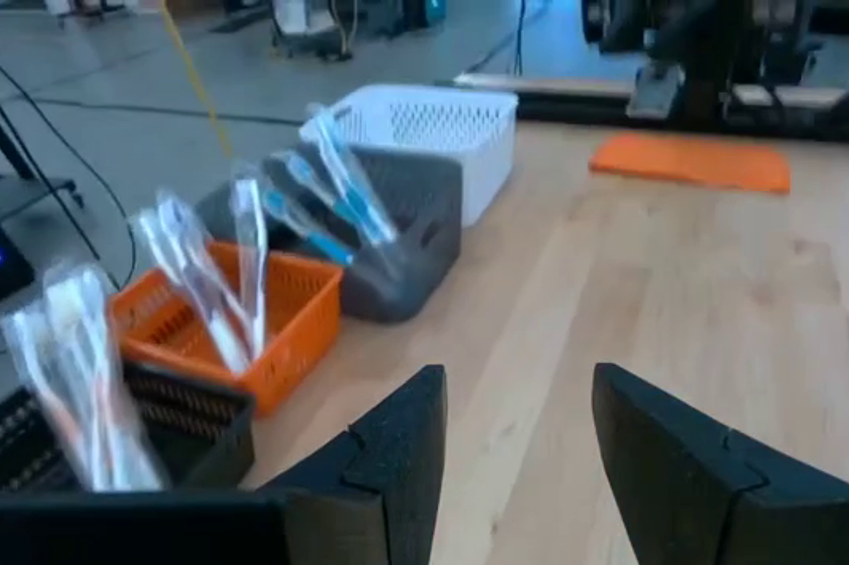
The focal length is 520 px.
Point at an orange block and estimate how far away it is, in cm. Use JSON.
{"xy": [720, 164], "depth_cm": 56.0}
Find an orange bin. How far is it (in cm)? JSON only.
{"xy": [164, 335], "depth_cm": 40.2}
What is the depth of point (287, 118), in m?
3.22
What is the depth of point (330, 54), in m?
4.24
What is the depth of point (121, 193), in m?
2.60
